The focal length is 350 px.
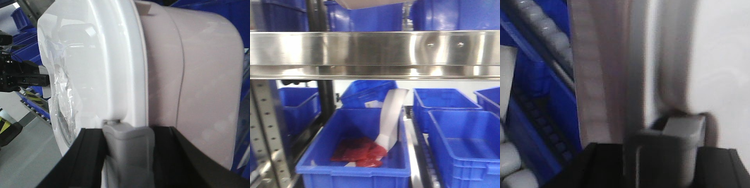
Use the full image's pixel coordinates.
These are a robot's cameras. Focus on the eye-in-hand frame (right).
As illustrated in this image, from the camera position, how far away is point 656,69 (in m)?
0.11

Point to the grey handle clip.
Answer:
(681, 132)

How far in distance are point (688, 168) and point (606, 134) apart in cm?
4.1

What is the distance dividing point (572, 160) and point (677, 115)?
3.9 centimetres

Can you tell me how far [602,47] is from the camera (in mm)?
120

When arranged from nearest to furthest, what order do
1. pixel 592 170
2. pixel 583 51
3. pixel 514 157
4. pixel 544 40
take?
pixel 592 170 → pixel 583 51 → pixel 514 157 → pixel 544 40

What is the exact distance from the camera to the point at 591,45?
12.6cm

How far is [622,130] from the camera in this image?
12.0 centimetres

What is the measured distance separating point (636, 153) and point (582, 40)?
0.05 meters

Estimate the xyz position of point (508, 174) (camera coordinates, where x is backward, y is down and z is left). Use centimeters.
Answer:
(-35.0, 7.8, 11.2)

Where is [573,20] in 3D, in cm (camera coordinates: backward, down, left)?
(-14.1, -2.9, 2.0)

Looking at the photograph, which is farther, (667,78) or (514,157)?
(514,157)

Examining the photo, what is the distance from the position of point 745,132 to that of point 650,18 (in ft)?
0.23

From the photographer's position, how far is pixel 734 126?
0.456 ft

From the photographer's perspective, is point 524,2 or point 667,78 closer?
point 667,78

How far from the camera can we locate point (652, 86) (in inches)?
4.51

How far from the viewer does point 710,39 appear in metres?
0.11

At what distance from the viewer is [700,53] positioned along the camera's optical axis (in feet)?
0.37
